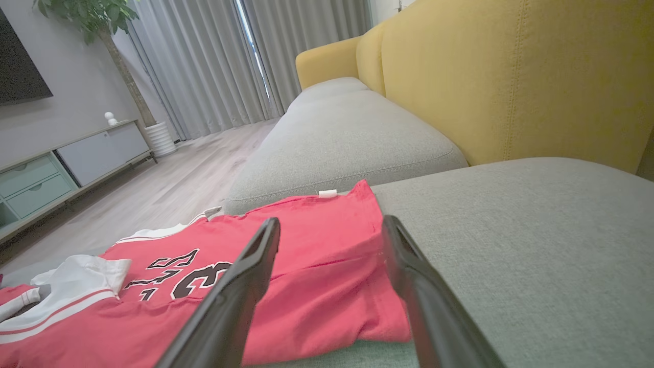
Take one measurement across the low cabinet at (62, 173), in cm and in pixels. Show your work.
Actual size ≈ 36.1 cm
Edges: (49, 149), (76, 196)
Apparent size = √((76 - 49)² + (196 - 149)²) = 54 px
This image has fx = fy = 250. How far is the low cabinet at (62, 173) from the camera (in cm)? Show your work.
Distance = focal length · actual size / apparent size = 250 · 36.1 / 54 = 167.1 cm
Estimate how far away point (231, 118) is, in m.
3.491
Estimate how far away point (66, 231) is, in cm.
159.2
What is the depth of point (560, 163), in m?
0.338
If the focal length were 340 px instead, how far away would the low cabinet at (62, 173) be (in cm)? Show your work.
Distance = focal length · actual size / apparent size = 340 · 36.1 / 54 = 227.3 cm
